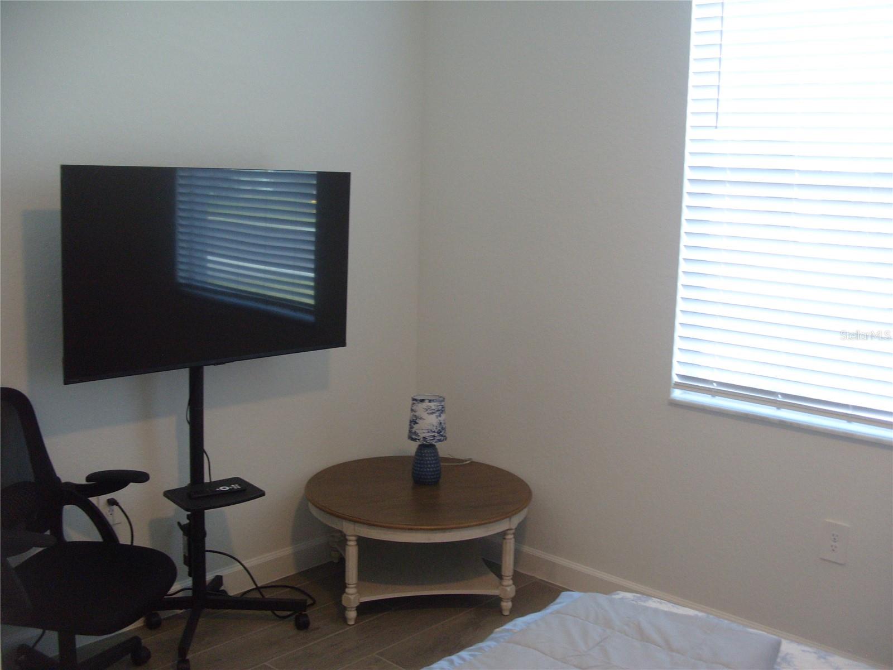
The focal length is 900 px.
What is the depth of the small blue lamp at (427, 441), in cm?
373.4
